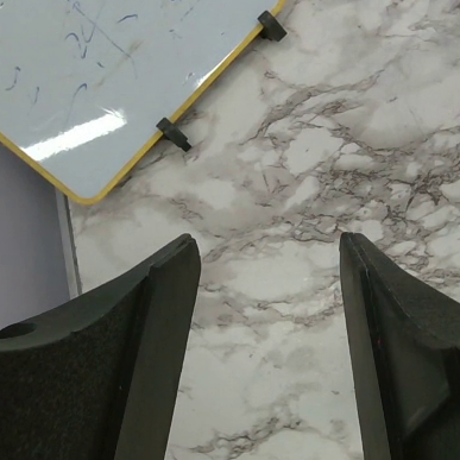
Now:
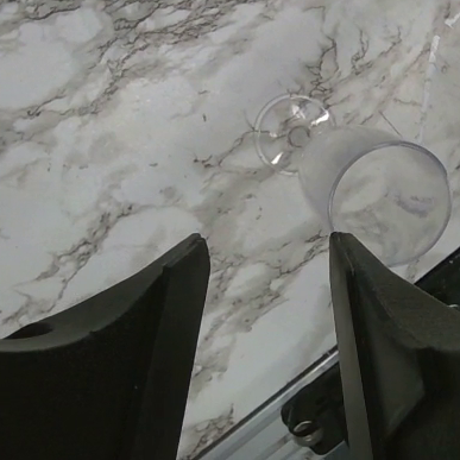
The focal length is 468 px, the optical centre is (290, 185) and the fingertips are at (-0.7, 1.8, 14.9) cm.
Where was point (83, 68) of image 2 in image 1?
[315, 287]
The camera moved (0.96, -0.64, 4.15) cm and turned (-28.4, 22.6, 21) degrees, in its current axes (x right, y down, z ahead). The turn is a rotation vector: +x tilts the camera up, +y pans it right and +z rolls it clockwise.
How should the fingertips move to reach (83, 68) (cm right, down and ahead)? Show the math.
Match in image 1: (315, 287)
Lens distortion: small
Corrected for the turn = (315, 287) rotated by (28.4, -22.6, -21) degrees = (116, 71)
Disparity in x = 116 - 83 = 33 px
Pixels from centre = 116 - 290 = -174 px
Depth = (focal length × move right - pixels from centre × move ahead) / disparity = (468 × 0.96 - (-174) × 4.15) / 33 = (449.28 - (-722.1)) / 33 = 1171.38 / 33 = 35.5 cm
Right of the camera ≈ -15.9 cm
Down from the camera ≈ -9.0 cm
Offset = (right, down, depth) - fingertips = (-15.9, -9.0, 35.5) - (-0.7, 1.8, 14.9) = (-15.2, -10.8, 20.6) cm
Between the fingers? no
